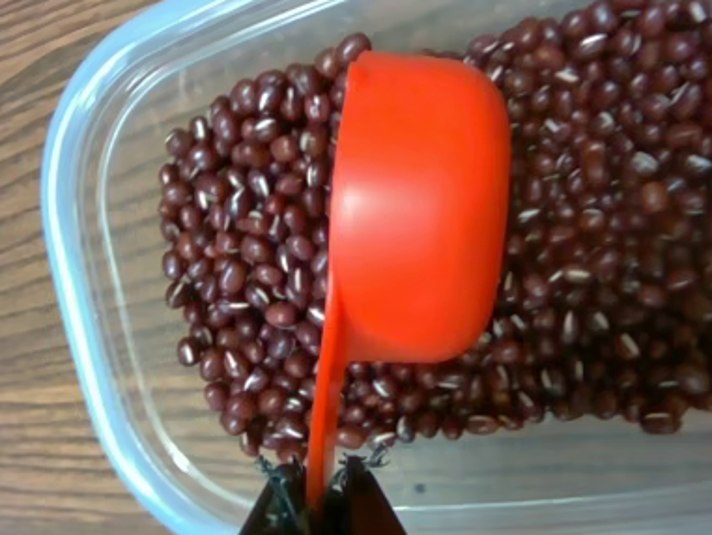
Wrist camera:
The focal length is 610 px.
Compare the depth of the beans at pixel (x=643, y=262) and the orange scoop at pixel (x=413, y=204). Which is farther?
the beans
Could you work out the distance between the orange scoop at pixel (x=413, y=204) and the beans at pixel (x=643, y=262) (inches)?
2.5in
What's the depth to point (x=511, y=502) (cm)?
17.9cm
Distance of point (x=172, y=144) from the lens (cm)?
14.7cm
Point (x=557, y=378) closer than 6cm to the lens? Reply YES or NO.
NO
